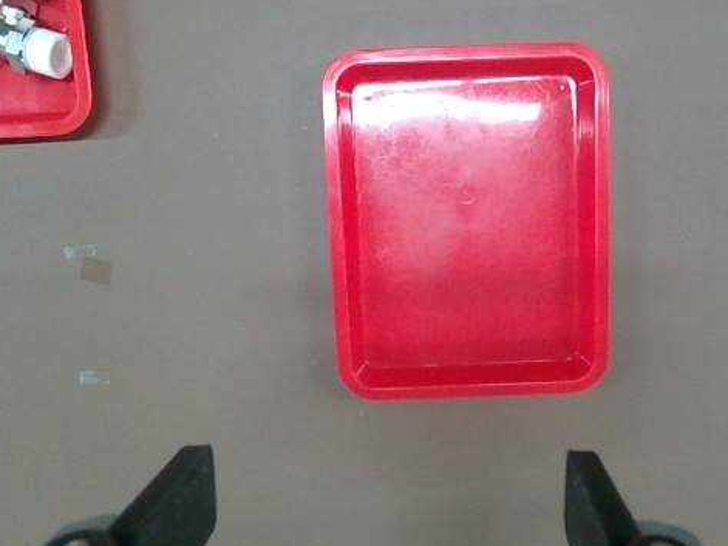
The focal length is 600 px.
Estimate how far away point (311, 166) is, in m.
0.587
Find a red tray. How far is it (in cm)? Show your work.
Location: (467, 153)
Opposite edges: (464, 46), (476, 394)
Apparent span = √((476 − 464)² + (394 − 46)²) = 348 px
Real span ≈ 32.9 cm
Distance from the camera = focal length × real span / apparent span = 600 × 32.9 / 348 = 56.7 cm
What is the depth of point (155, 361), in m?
0.612
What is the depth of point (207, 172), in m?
0.587
